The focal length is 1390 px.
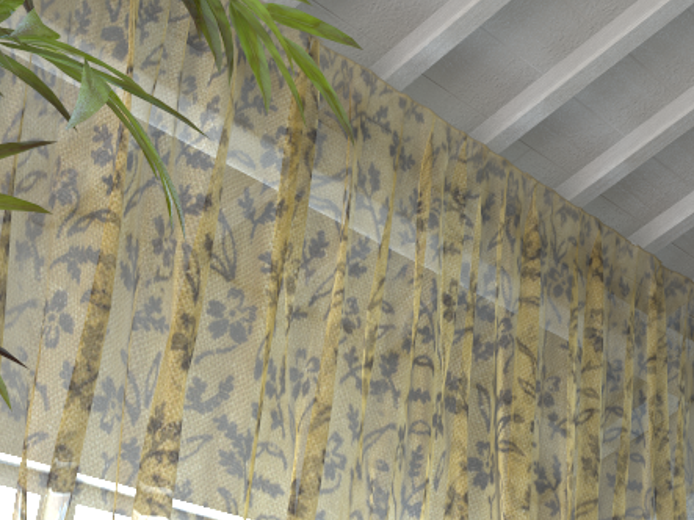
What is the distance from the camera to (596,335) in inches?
540

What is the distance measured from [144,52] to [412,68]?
15.9 ft

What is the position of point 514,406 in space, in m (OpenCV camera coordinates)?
(1.42, 1.24, 11.70)

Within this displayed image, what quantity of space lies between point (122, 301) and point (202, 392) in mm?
831

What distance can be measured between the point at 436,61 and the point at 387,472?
4.85 meters

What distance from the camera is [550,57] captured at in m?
3.81

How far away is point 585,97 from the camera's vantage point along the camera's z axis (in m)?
3.97

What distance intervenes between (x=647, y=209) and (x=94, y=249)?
4.66 metres

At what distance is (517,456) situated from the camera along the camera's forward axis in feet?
39.2

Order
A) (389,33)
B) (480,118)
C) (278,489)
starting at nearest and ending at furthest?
(389,33) → (480,118) → (278,489)

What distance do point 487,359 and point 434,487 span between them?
0.99 m

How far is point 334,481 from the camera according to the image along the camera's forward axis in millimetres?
8208

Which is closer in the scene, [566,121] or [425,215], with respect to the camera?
[566,121]

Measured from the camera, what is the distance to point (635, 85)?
13.0ft

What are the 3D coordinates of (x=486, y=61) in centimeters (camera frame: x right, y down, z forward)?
(38, -54, 377)

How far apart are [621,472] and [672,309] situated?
369 cm

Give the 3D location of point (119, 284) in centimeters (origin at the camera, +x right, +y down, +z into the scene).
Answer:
(-122, 14, 774)

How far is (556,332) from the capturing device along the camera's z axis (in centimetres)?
886

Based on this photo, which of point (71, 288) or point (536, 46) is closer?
point (536, 46)

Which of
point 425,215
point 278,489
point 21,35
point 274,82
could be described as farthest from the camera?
point 425,215

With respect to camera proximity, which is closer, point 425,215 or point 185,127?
point 185,127

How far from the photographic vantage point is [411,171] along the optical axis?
8793 mm

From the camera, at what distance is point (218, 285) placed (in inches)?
341
